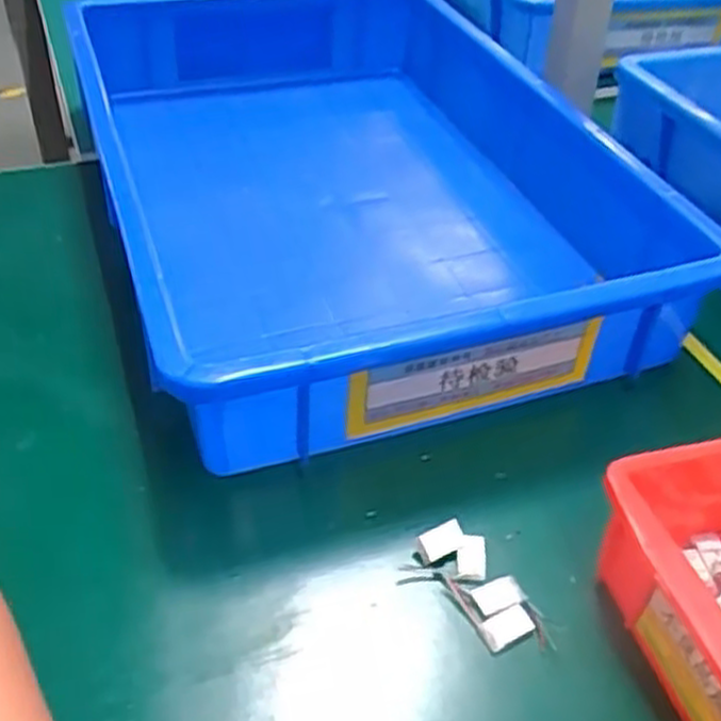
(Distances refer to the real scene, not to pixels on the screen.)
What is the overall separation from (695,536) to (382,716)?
0.15 meters

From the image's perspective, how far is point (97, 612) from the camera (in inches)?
13.14

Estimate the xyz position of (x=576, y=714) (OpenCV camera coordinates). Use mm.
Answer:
(79, 129, 311)

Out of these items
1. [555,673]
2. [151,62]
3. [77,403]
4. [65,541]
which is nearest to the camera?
[555,673]

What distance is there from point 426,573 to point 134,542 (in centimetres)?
12.2

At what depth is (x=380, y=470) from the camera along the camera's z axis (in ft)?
1.28

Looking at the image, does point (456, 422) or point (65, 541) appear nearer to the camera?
point (65, 541)

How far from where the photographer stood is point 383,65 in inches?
25.76

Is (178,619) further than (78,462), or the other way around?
(78,462)

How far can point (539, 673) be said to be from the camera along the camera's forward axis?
1.055ft

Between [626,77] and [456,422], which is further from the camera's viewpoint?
[626,77]

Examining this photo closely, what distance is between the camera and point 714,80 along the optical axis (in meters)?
0.59

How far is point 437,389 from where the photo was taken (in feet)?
1.26

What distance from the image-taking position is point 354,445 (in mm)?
394

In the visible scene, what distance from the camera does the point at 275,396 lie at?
1.103 feet

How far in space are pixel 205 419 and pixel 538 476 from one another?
163 millimetres

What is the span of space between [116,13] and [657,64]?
1.214 ft

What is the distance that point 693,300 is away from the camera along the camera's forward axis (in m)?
0.40

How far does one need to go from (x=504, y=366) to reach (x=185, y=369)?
0.15 meters

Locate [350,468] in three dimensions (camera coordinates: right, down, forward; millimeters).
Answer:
(-4, 50, 392)

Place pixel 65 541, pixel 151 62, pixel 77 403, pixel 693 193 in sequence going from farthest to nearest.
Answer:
pixel 151 62 > pixel 693 193 > pixel 77 403 > pixel 65 541

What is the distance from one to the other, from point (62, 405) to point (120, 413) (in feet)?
0.09

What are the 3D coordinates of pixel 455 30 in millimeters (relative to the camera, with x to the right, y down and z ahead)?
(71, -248, 611)
